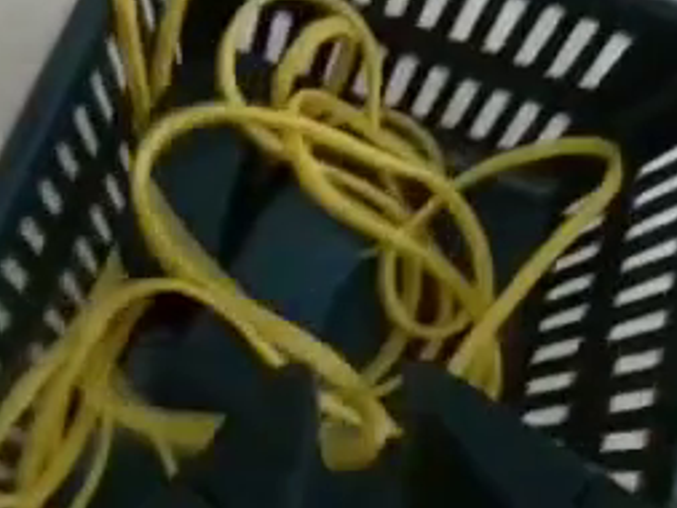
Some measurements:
Input: Is the point at (670, 490) nearer the camera than the point at (298, 466), or is it the reverse?
Output: point at (298, 466)
Input: How far apart, point to point, are the point at (523, 143) and the point at (670, 490), in m?
Output: 0.09
Input: What is the direct line distance between the point at (619, 458) and the point at (386, 148), in m?
Output: 0.08
